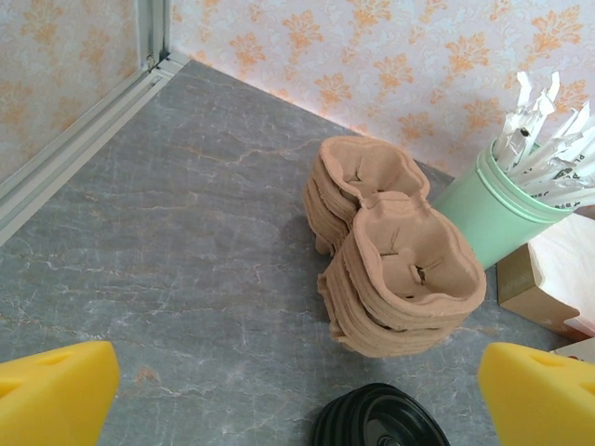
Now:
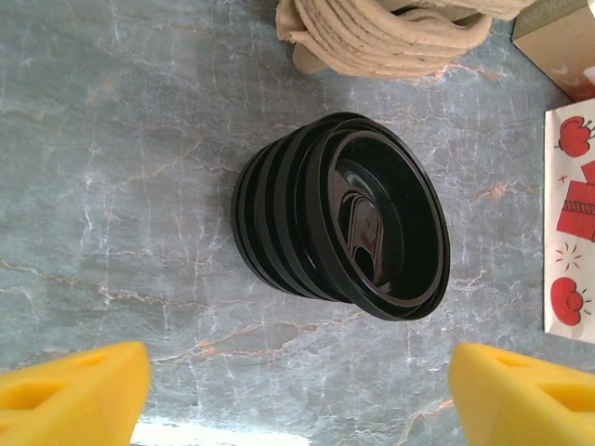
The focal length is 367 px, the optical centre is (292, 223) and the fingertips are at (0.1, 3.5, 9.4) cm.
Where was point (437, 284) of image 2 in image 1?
out of view
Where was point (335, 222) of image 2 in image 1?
out of view
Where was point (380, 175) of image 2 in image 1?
[404, 422]
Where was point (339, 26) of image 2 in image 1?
[363, 336]
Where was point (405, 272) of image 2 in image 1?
out of view
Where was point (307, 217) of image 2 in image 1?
out of view
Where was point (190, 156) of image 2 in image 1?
[281, 412]
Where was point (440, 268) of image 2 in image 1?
out of view
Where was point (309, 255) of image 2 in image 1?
out of view
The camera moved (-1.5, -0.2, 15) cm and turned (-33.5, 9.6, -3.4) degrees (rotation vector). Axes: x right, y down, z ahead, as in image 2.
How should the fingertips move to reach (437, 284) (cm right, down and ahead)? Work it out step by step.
In image 1: out of view, so can't triangulate
Estimated depth ≈ 17.4 cm
Right of the camera = (x - centre x) * depth / focal length = (437 - 292) * 17.4 / 367 = 6.9 cm
Down from the camera = (y - centre y) * depth / focal length = (284 - 223) * 17.4 / 367 = 2.9 cm
From the fingertips = (right, down, depth) - fingertips = (6.9, 2.9, 17.4) - (0.1, 3.5, 9.4) = (6.8, -0.6, 8.0) cm
Would the fingertips close on that exact spot? no
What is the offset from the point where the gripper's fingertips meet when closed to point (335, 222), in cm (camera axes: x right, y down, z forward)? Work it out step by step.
In image 1: out of view, so can't triangulate
Estimated depth ≈ 14.2 cm
Right of the camera = (x - centre x) * depth / focal length = (335 - 292) * 14.2 / 367 = 1.7 cm
Down from the camera = (y - centre y) * depth / focal length = (222 - 223) * 14.2 / 367 = 0.0 cm
From the fingertips = (right, down, depth) - fingertips = (1.7, 0.0, 14.2) - (0.1, 3.5, 9.4) = (1.6, -3.5, 4.8) cm
Would the fingertips close on that exact spot? no
